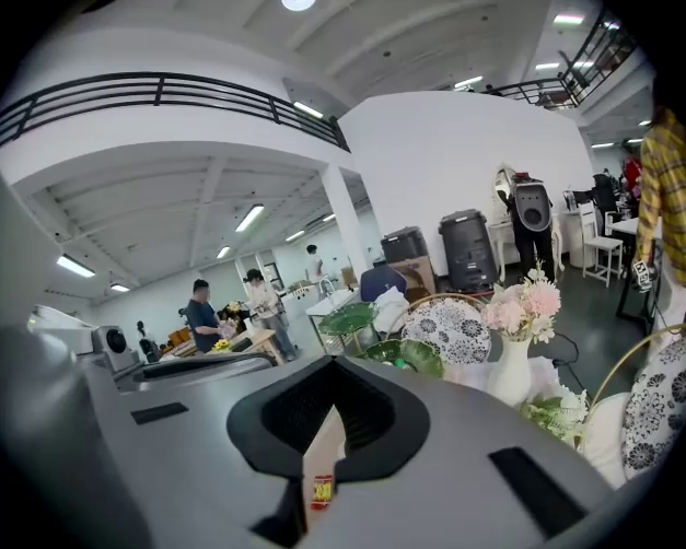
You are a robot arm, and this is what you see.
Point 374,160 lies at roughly 8 feet from the camera.
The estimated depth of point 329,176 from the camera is 7 feet.
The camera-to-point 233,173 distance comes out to 6 feet.
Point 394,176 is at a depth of 8 feet.
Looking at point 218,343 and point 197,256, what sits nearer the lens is point 218,343.
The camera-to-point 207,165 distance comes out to 4 feet.
